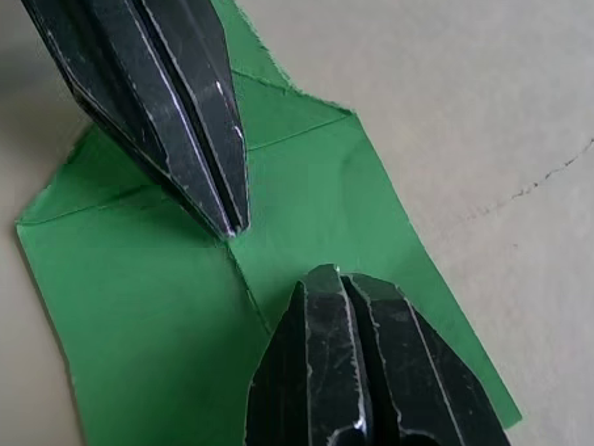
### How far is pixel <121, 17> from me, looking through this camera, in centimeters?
9.7 cm

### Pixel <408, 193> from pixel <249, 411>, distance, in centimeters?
6.7 cm

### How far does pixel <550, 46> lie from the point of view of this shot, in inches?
5.4 in

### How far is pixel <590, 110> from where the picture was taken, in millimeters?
127 mm

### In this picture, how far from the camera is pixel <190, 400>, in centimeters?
9.6 cm

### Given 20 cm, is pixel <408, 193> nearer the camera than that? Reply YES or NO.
YES

